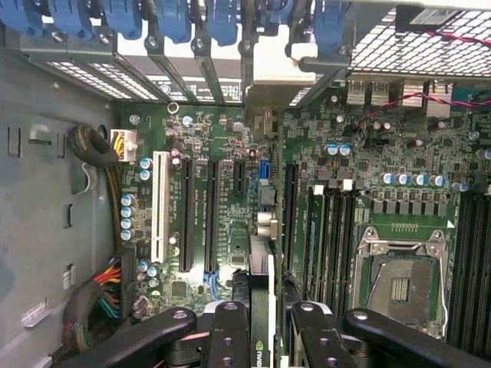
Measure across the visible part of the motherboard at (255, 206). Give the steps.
True span ~ 27.0 cm
Edge pixels: (124, 197), (458, 222)
Apparent span = sqrt((458 - 124)**2 + (222 - 197)**2) = 335 px
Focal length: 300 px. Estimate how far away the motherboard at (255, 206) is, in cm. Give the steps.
Depth = focal length * true span / apparent span = 300 * 27.0 / 335 = 24.2 cm
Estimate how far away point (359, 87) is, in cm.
22.0
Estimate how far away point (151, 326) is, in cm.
9.3
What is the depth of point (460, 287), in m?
0.25
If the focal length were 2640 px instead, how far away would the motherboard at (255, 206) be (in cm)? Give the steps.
Depth = focal length * true span / apparent span = 2640 * 27.0 / 335 = 212.8 cm
